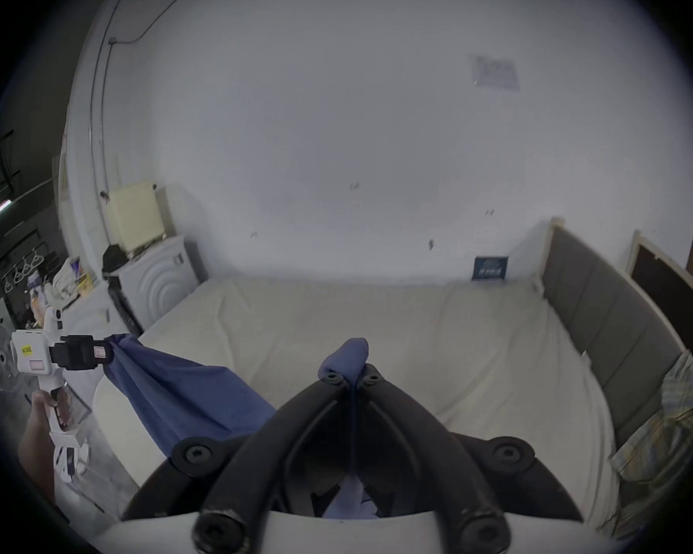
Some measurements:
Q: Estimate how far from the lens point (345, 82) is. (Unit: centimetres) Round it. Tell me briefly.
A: Close to 71 cm.
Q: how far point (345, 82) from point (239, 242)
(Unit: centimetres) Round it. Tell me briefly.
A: Somewhere around 110 cm.
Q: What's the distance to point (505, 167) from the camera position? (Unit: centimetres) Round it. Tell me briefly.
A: Its depth is about 70 cm.
